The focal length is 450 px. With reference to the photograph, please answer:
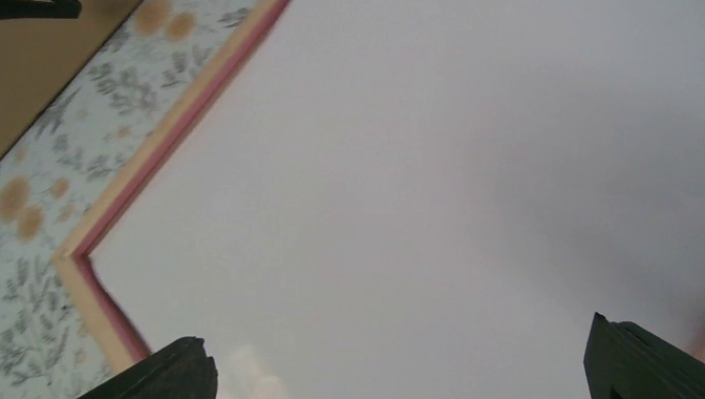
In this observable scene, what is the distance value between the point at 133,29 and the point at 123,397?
412 mm

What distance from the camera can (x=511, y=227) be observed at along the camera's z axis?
21.9 cm

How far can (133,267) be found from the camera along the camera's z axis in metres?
0.314

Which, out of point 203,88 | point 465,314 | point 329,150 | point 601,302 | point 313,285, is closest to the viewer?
point 601,302

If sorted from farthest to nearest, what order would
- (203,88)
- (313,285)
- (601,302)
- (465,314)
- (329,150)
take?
(203,88), (329,150), (313,285), (465,314), (601,302)

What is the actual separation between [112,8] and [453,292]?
1.268 ft

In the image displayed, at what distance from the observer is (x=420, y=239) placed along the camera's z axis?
0.238 meters

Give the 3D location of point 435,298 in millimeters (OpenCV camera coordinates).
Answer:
(43, 50, 225)

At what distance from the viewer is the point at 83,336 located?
0.320 m

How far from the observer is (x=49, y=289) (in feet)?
1.145

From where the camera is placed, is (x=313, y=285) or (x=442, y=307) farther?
(x=313, y=285)

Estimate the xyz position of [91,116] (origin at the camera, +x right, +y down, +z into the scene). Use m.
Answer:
(-0.218, -0.070, 0.395)

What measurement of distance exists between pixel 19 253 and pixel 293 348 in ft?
0.876

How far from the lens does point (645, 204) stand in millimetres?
196

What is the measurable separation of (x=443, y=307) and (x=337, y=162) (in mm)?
108

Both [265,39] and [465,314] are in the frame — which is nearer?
[465,314]

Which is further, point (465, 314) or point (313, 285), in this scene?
point (313, 285)

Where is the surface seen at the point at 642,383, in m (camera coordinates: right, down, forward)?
(0.050, 0.032, 0.073)

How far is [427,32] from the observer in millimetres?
277

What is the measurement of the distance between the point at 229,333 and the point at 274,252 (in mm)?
54

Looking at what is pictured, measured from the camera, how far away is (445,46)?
26.8cm

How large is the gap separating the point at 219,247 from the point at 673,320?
0.248 meters

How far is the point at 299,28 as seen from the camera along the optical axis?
32.4 centimetres
